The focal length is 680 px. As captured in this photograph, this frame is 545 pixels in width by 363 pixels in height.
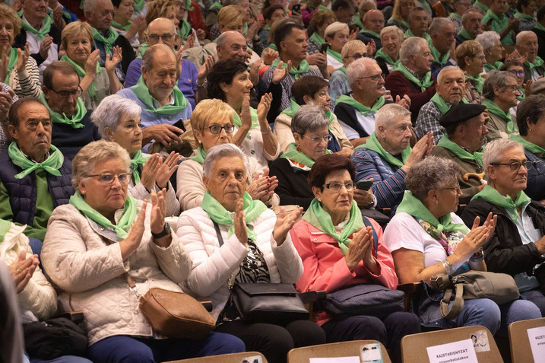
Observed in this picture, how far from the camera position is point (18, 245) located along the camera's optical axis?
266 cm

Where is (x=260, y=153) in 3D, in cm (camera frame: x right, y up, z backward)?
(-8, 19, -448)

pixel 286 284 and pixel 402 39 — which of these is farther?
pixel 402 39

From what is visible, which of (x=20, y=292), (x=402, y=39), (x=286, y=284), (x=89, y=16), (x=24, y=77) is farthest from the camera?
(x=402, y=39)

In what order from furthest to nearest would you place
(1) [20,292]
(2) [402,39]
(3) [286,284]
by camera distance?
1. (2) [402,39]
2. (3) [286,284]
3. (1) [20,292]

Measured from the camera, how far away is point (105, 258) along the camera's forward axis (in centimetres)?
256

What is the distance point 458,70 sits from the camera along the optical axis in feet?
18.4

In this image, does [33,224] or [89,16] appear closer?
[33,224]

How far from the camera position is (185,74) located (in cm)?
538

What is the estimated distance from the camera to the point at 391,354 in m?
3.15

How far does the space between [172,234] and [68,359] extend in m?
0.64

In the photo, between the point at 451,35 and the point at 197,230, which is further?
the point at 451,35

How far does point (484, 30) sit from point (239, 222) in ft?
23.6

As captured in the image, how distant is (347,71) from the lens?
5.58 meters

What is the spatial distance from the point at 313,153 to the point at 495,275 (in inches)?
54.4

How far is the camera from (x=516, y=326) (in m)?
2.98

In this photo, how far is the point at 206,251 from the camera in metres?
3.00

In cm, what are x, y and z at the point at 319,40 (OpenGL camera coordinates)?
(50, 150, -723)

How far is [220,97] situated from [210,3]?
3708 millimetres

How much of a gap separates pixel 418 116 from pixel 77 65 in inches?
105

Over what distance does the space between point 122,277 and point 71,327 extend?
1.12 feet

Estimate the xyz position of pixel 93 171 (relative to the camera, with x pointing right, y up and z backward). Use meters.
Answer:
(-0.75, 0.04, -2.83)

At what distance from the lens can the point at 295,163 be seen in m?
4.25
